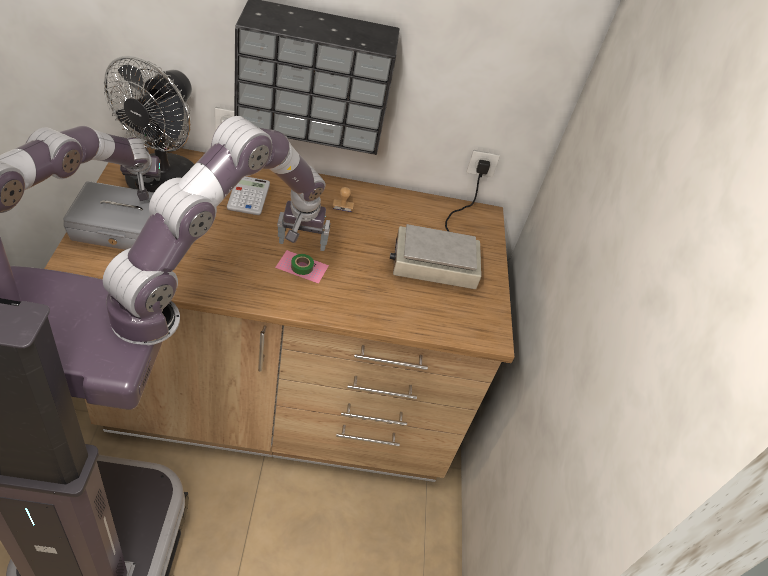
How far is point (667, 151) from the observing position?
4.231 feet

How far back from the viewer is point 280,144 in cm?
130.0

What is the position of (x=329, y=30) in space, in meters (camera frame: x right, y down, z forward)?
(-0.138, -0.650, 1.700)

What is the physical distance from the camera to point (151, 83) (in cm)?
179.2

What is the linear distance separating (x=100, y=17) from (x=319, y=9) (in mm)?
601

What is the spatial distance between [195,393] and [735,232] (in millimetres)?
1571

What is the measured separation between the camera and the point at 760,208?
0.968 meters

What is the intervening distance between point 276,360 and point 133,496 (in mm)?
612

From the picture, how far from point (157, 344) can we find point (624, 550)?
0.955 meters

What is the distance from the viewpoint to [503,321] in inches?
72.32

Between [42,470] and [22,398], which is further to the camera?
[42,470]

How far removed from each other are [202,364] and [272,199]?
0.527 metres

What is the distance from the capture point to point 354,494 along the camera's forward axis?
2.387 metres

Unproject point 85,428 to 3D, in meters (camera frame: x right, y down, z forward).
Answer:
(-1.057, 0.498, 2.383)

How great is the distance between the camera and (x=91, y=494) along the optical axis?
4.583 ft

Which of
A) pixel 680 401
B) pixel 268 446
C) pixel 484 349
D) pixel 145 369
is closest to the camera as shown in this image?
pixel 680 401

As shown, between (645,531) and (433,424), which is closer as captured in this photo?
(645,531)

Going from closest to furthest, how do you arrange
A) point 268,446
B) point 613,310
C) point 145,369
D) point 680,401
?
1. point 680,401
2. point 145,369
3. point 613,310
4. point 268,446

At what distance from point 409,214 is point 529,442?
2.504ft

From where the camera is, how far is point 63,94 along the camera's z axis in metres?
2.003

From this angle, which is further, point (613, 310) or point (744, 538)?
point (613, 310)

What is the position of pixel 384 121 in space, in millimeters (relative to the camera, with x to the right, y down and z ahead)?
(1, -492, 1988)

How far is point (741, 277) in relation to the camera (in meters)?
0.985
